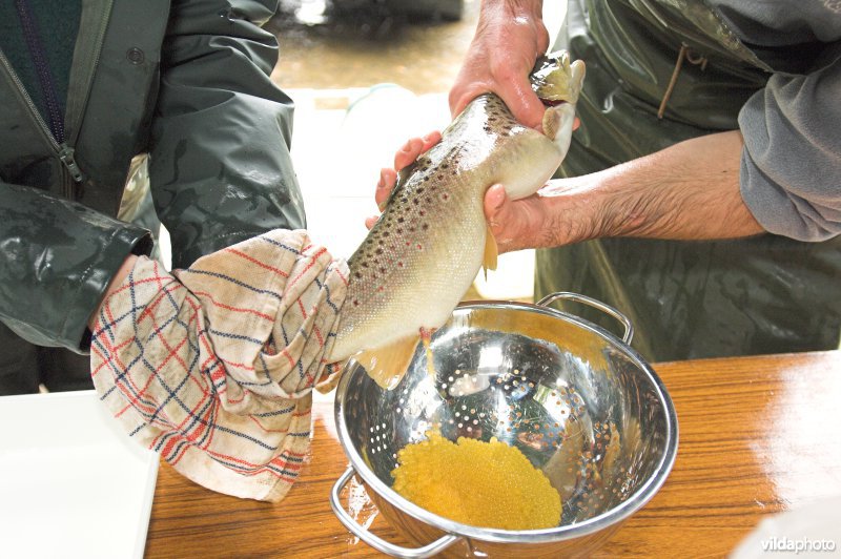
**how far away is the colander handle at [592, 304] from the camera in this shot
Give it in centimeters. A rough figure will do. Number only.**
106

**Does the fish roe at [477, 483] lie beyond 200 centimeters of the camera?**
no

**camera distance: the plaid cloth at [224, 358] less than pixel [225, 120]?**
yes

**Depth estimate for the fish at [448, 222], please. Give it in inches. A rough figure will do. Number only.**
41

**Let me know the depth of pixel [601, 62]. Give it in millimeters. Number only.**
1394

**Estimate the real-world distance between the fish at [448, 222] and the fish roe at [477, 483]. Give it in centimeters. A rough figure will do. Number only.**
23

